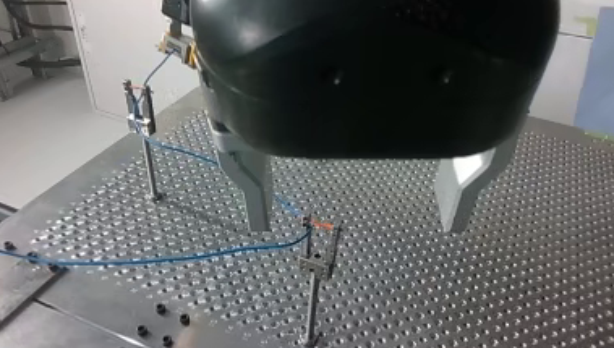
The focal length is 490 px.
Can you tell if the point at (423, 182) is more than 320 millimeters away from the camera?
yes
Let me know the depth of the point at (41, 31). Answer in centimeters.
226.6 centimeters
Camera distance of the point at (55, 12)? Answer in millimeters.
2216 millimeters
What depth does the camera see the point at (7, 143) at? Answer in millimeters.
1958 millimeters
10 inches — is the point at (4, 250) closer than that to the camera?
no
